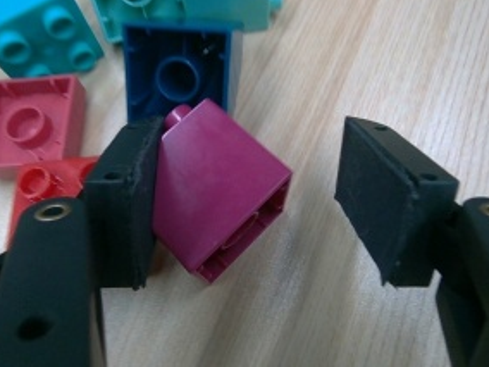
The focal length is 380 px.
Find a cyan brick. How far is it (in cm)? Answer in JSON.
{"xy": [30, 28], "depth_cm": 11.5}
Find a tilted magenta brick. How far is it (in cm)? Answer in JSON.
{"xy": [219, 183], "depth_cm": 8.7}
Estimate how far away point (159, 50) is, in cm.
11.1
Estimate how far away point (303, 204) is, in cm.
11.5
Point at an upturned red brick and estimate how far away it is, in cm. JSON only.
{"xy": [24, 126], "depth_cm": 12.2}
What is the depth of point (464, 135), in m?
0.120
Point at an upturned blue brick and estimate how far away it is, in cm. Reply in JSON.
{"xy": [179, 74], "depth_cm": 11.4}
